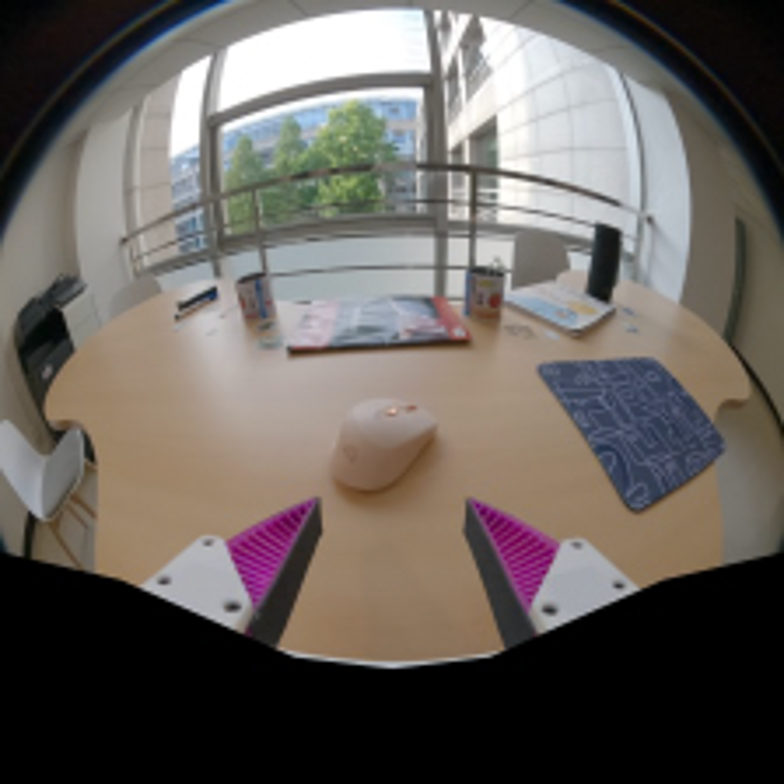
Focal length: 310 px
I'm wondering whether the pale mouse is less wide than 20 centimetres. yes
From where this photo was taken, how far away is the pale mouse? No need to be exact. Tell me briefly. The pale mouse sits about 26 centimetres away.
